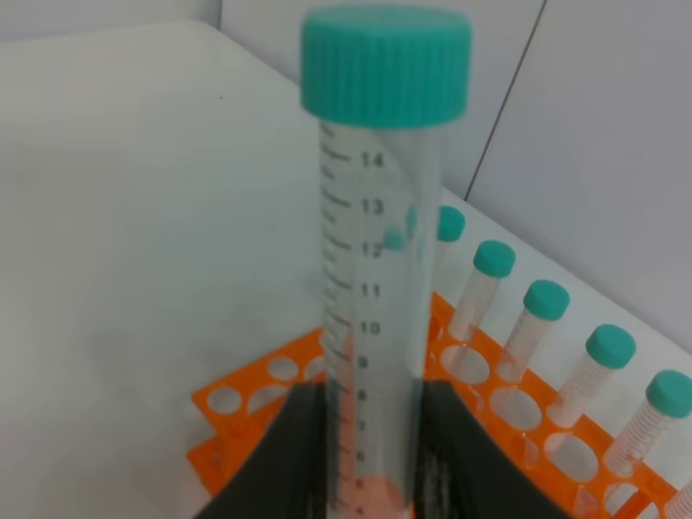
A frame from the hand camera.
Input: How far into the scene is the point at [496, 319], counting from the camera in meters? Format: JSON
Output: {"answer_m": 0.501}
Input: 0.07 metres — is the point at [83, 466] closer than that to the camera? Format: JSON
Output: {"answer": false}
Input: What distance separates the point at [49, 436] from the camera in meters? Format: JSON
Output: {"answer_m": 0.348}
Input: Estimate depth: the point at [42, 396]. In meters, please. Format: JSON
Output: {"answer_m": 0.364}
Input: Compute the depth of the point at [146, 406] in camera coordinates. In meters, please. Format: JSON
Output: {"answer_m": 0.105}
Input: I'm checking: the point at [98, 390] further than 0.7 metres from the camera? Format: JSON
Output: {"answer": false}
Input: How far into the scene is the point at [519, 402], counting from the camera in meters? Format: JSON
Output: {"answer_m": 0.386}
